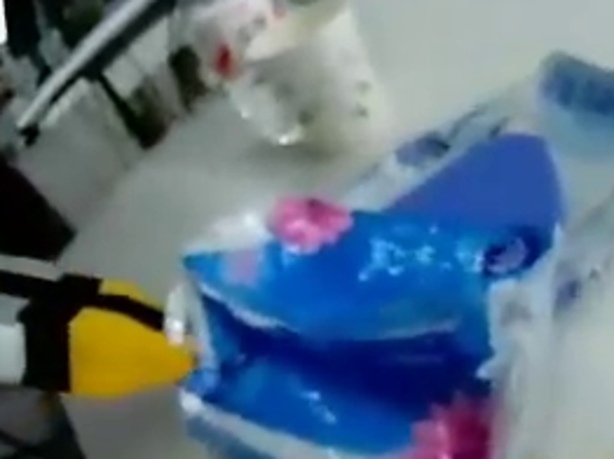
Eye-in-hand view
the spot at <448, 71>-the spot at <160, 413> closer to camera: the spot at <160, 413>
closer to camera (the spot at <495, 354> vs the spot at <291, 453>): the spot at <495, 354>
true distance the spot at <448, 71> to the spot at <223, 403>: 25.2 centimetres
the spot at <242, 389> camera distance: 17.4 centimetres
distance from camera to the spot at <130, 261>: 38.7 centimetres
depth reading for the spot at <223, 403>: 17.4 centimetres
